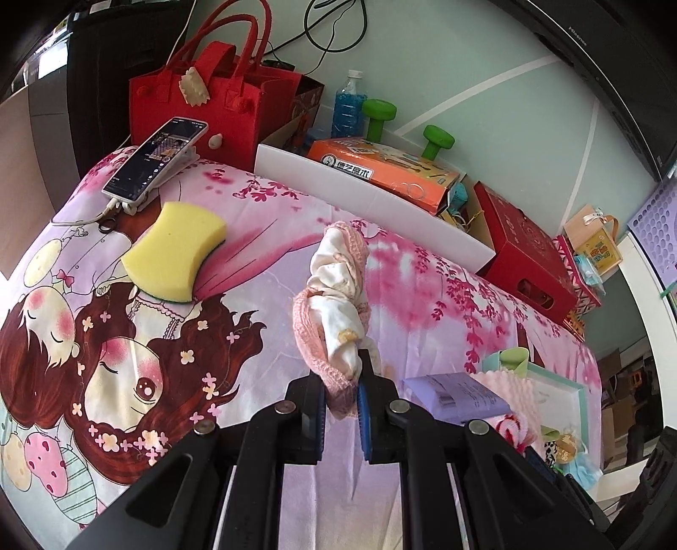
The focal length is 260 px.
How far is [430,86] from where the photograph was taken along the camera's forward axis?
16.63 inches

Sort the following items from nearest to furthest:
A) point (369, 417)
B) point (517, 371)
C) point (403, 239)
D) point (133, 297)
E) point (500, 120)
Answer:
point (369, 417)
point (133, 297)
point (517, 371)
point (403, 239)
point (500, 120)

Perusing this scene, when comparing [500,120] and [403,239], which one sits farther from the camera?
[500,120]

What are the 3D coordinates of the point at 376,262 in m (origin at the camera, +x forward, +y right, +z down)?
(0.311, 0.047, -0.035)

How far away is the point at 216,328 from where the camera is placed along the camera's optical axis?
20.4cm

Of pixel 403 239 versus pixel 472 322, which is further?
pixel 403 239

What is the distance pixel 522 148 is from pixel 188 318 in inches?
29.82

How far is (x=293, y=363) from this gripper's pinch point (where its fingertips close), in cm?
9.4

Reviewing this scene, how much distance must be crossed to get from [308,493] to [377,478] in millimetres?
60

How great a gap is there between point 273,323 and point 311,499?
15.5 cm

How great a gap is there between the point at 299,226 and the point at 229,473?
27.3 cm

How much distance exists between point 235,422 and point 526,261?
54.9 centimetres

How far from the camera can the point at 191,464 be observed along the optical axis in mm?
50

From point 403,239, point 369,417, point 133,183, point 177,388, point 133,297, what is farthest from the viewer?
point 403,239

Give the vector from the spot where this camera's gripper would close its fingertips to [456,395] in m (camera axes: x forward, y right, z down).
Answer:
(0.033, 0.086, 0.041)

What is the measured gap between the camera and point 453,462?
63 mm

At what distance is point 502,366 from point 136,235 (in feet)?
1.477

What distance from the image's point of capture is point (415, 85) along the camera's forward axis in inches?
16.92

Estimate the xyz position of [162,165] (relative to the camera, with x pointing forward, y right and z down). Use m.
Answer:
(0.240, -0.216, -0.156)

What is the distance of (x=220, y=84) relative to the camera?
268 mm

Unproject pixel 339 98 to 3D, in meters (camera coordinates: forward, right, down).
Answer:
(0.448, 0.006, -0.414)

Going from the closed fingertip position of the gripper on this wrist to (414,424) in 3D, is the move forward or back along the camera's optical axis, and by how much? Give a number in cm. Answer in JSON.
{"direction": "back", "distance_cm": 6.1}

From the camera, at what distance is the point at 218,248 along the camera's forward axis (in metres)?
0.247

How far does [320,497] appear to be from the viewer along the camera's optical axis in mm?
156

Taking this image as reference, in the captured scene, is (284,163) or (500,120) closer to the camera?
(284,163)

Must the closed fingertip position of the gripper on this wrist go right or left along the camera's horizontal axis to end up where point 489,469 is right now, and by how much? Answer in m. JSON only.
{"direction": "right", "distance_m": 0.040}

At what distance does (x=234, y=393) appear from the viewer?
0.597 feet
